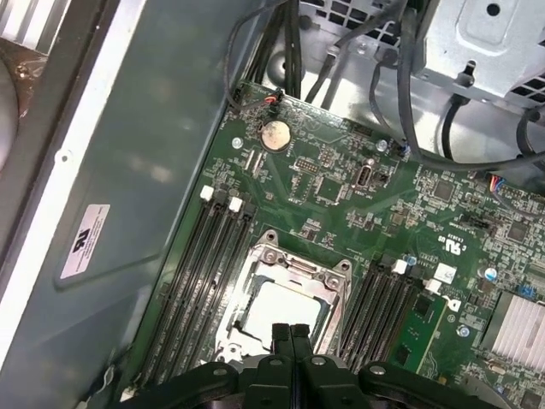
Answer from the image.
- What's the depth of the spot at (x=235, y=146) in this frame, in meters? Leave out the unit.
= 0.240
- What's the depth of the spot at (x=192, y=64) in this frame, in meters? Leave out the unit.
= 0.160
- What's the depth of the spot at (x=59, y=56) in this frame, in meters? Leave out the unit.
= 0.090
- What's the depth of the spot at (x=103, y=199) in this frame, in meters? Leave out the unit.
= 0.130
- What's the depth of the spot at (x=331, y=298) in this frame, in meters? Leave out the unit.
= 0.229
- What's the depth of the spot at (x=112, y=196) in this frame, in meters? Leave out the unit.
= 0.137
